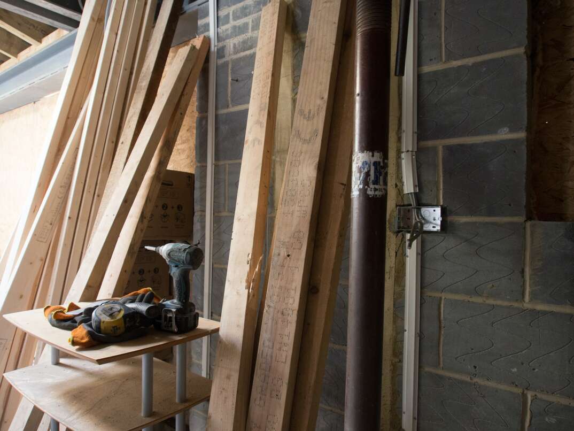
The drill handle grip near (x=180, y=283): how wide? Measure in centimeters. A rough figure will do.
Looks like 4 cm.
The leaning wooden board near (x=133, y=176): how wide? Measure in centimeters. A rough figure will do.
Looks like 7 cm.
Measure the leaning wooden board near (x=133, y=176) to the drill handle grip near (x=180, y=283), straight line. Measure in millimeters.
The distance is about 619 mm.
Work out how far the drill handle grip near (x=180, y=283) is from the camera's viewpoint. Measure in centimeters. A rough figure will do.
Its depth is about 126 cm.
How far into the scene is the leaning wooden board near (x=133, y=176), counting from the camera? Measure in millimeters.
I'd say 1700 mm.
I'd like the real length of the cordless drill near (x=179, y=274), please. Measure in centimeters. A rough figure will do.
Roughly 24 cm.
